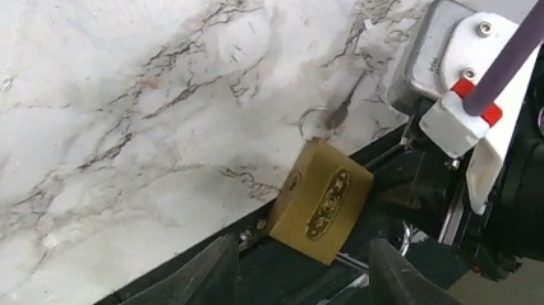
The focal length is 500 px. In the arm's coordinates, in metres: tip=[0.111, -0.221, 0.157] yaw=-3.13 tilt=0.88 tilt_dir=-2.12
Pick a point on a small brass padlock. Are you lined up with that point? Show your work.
Small brass padlock: pixel (319, 200)
Spot straight below the gripper: (167, 185)
Gap right in the image ≈ 0.087 m
Gap up in the image ≈ -0.015 m
Image right, in the arm's axes = (cos(yaw), sin(yaw)) = (cos(-3.13), sin(-3.13)) = (-1.000, -0.012)
Image up, in the arm's axes = (-sin(yaw), cos(yaw)) = (0.012, -1.000)
Move = gap right * image right + gap up * image up = 0.087 * (-1.000, -0.012) + (-0.015) * (0.012, -1.000) = (-0.087, 0.014) m
New position = tip + move = (0.111, -0.221) + (-0.087, 0.014) = (0.024, -0.207) m
Length of the move = sqrt((-0.087)^2 + 0.014^2) = 0.088 m
Lined up (within 0.02 m)? 0.088 >= 0.02, so no
